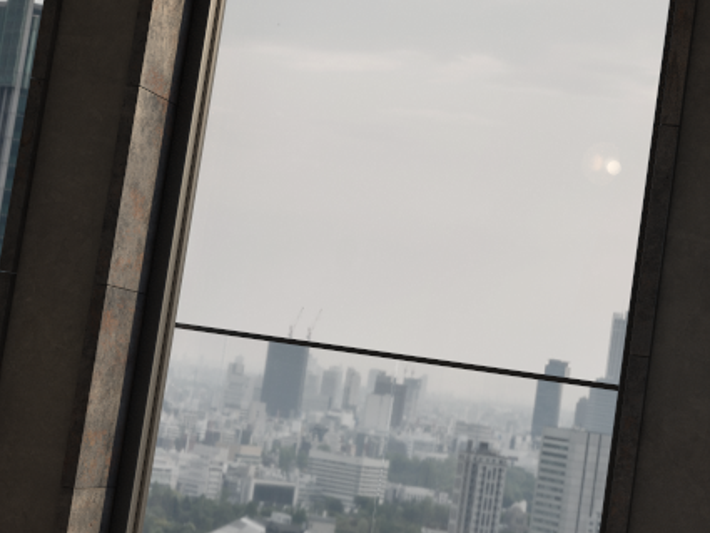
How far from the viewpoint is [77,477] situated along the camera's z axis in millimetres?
4283

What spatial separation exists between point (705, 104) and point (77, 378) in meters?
1.93

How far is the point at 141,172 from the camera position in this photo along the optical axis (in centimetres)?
444

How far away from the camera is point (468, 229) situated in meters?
4.30

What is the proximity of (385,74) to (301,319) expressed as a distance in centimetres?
78

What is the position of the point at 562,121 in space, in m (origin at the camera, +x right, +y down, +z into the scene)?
(0.59, -0.42, 4.25)

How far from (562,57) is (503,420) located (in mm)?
1053

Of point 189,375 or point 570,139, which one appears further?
point 189,375

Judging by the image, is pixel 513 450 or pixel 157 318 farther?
pixel 157 318

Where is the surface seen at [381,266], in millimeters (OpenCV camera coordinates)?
(78, 0, 4370)

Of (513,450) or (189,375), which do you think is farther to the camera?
(189,375)

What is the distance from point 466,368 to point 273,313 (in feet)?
2.05

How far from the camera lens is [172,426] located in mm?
4521

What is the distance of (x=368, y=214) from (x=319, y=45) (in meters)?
0.56

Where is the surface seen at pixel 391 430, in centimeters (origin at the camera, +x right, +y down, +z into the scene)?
(11, 48, 430)

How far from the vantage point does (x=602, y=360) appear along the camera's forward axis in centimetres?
413

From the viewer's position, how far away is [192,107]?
181 inches

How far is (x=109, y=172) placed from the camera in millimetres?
4403

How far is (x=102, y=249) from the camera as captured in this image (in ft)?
14.2

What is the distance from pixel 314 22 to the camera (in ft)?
14.9

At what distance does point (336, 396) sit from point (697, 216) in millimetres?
1193
